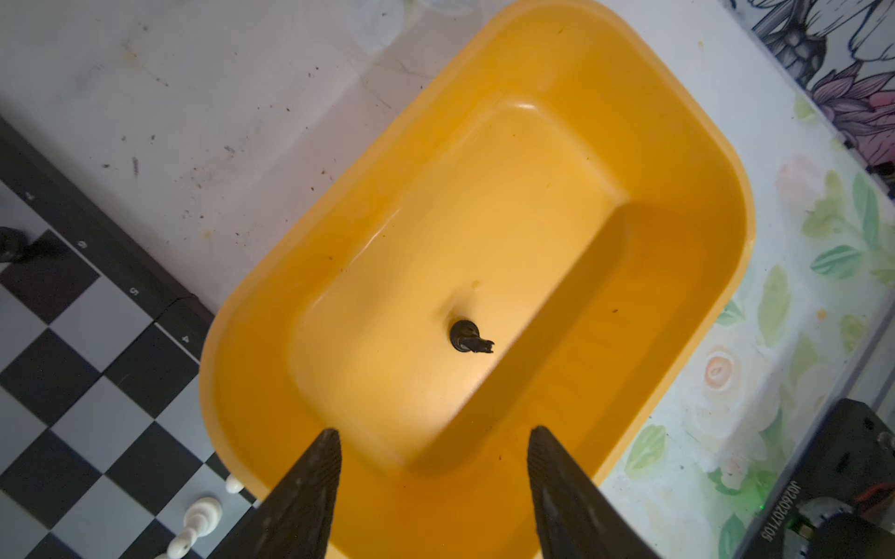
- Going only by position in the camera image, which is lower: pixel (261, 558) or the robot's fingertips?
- Pixel (261, 558) is lower in the camera image.
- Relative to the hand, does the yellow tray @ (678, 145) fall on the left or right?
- Easy: right.
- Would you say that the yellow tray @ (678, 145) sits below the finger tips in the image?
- No.
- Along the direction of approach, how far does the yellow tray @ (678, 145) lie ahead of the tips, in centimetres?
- Roughly 11.1 centimetres ahead of the tips.
